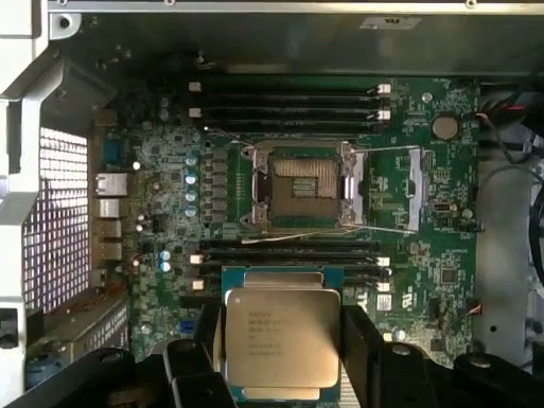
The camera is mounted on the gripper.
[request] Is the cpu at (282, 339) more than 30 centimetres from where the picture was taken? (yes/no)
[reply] no
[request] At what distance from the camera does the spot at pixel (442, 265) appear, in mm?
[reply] approximately 358 millimetres
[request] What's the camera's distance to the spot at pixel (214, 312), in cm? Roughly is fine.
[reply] approximately 13 centimetres
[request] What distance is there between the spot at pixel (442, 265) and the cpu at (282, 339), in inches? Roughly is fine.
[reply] approximately 10 inches
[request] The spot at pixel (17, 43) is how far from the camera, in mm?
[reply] approximately 189 millimetres
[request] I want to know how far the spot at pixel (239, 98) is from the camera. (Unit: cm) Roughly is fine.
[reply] approximately 34 centimetres
